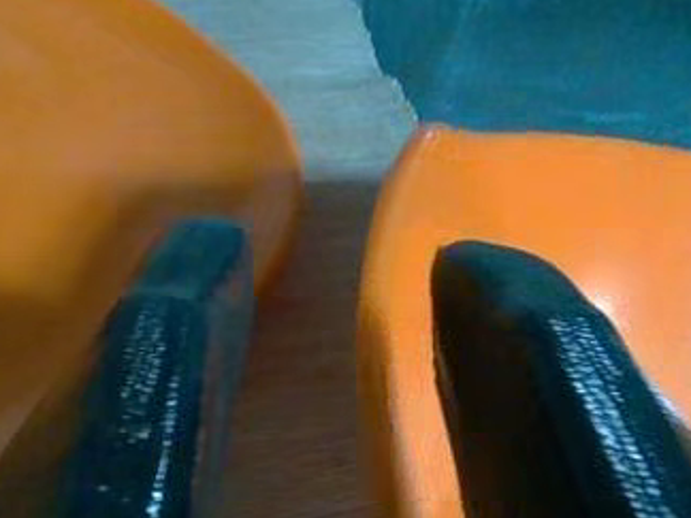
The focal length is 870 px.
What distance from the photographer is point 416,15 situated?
0.43 m

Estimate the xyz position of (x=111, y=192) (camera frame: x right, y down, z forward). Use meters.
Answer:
(-0.061, -0.017, 0.221)

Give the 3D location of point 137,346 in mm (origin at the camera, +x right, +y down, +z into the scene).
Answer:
(-17, 7, 71)

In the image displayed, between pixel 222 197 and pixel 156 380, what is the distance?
0.533 feet

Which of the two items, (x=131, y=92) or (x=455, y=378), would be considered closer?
(x=455, y=378)

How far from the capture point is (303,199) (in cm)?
23.5

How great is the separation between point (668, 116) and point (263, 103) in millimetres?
397

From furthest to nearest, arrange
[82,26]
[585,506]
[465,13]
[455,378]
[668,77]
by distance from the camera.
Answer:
[668,77]
[465,13]
[82,26]
[455,378]
[585,506]

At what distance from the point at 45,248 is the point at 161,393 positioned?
149 mm

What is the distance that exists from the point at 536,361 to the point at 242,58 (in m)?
0.22

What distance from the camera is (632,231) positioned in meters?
0.21

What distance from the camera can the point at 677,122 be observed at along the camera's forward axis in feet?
1.90

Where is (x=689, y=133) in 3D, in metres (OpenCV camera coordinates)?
(0.224, -0.083, 0.587)

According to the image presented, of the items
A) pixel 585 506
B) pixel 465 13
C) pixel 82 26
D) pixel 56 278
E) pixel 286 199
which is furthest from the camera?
pixel 465 13

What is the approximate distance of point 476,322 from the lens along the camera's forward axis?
8.8 centimetres

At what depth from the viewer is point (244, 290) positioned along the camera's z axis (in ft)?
0.31

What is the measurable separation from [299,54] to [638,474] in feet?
0.79

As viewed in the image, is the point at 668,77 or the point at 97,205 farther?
the point at 668,77

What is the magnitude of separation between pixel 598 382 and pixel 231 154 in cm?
17.8

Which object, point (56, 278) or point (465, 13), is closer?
point (56, 278)

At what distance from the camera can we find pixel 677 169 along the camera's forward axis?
0.21m

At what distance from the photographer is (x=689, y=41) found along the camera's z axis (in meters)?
0.53

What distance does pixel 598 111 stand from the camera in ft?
1.79
